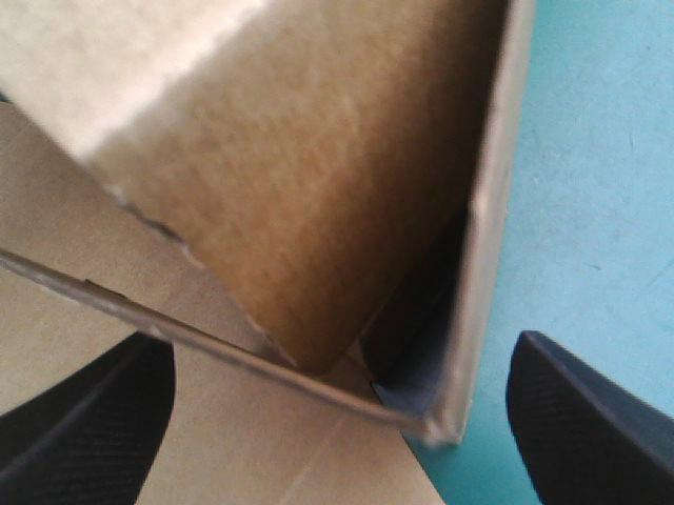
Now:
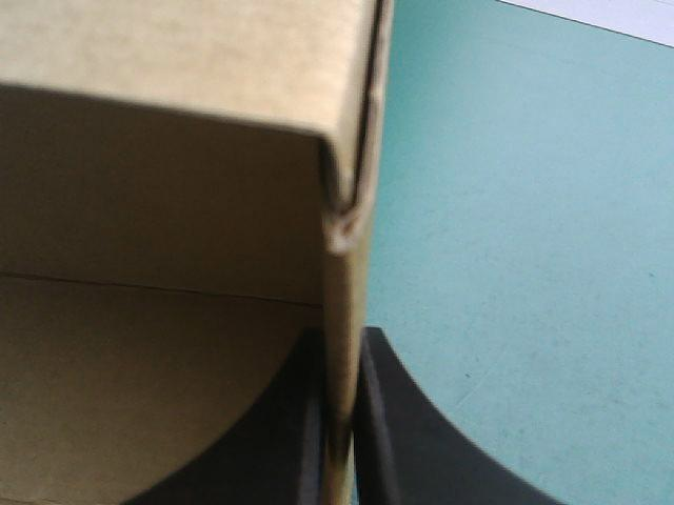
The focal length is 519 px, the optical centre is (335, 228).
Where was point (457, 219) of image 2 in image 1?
out of view
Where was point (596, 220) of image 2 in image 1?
out of view
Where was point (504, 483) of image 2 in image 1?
on the gripper
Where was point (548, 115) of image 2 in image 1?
out of view
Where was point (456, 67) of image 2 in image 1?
out of view
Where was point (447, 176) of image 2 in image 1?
out of view
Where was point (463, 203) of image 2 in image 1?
out of view
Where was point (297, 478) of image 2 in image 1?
on the gripper
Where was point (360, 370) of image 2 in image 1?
on the gripper
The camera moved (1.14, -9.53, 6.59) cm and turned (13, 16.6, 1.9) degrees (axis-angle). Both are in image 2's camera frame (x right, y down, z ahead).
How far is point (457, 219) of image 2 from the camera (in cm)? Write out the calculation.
Match in image 1: out of view, so can't triangulate
Depth by eye ≈ 29.7 cm
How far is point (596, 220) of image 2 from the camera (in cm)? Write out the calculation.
Match in image 1: out of view, so can't triangulate
Depth by eye ≈ 29.9 cm
